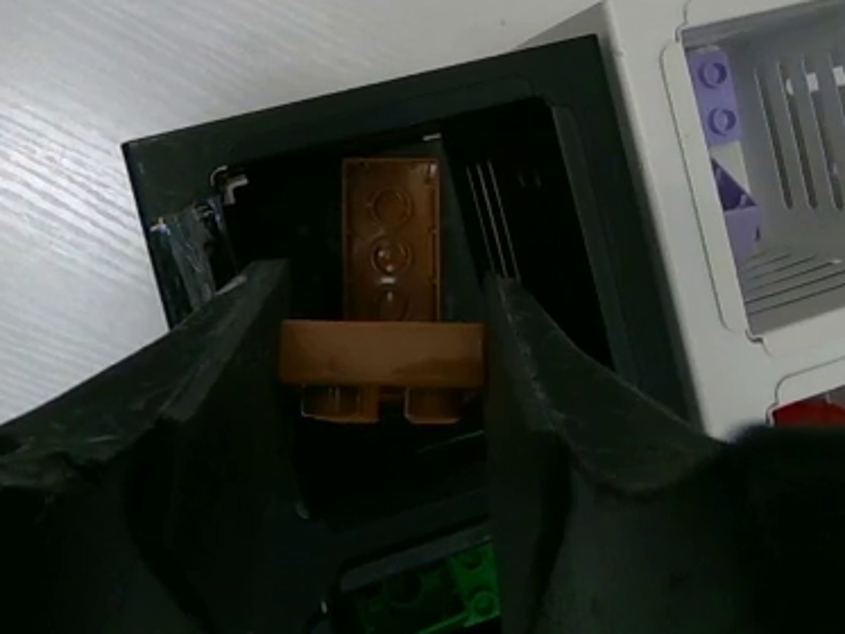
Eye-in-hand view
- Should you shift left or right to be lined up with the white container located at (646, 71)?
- The answer is right.
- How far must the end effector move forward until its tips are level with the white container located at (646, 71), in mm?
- 70 millimetres along the approach axis.
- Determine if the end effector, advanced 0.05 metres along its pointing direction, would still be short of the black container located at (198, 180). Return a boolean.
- false
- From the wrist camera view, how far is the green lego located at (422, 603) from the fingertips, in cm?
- Looks like 16.6 centimetres.
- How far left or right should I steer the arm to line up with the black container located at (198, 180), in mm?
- 40 millimetres left, more or less.
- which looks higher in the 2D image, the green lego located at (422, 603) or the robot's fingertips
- In the 2D image, the robot's fingertips appear higher than the green lego located at (422, 603).
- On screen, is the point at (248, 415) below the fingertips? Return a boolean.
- True.
